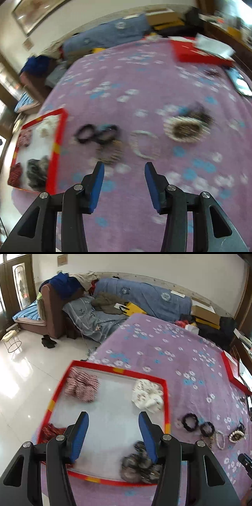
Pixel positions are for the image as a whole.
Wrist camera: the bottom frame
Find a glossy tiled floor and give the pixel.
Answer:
(8, 389)

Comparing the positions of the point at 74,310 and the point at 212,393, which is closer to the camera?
the point at 212,393

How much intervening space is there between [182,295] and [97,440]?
183.7 cm

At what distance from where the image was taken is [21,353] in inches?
53.73

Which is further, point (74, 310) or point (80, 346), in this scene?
point (80, 346)

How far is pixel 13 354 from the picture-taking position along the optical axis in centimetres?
133.1

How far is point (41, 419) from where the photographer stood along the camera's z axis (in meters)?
0.885

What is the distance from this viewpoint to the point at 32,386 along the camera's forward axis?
1.072 metres

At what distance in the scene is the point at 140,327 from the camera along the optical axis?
53.5 centimetres

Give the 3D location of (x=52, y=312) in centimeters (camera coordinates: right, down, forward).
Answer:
(-96.1, -93.1, 119.8)

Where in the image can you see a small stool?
(11,339)

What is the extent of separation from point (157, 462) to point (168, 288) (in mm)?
1944

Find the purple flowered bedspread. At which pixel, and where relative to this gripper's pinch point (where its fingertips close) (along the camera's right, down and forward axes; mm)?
(173,347), offset (222, -182, 354)

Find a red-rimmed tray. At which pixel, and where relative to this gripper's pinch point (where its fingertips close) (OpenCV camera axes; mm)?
(167, 401), offset (118, 14, 158)

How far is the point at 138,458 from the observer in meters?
0.177

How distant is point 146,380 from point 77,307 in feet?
5.018

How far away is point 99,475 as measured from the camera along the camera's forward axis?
174 millimetres

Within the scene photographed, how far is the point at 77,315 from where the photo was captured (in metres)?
1.273

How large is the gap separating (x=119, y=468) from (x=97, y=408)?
14.3cm

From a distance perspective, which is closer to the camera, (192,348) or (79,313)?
(192,348)

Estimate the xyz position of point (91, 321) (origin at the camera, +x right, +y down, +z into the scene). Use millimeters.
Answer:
(-399, -691, 1253)
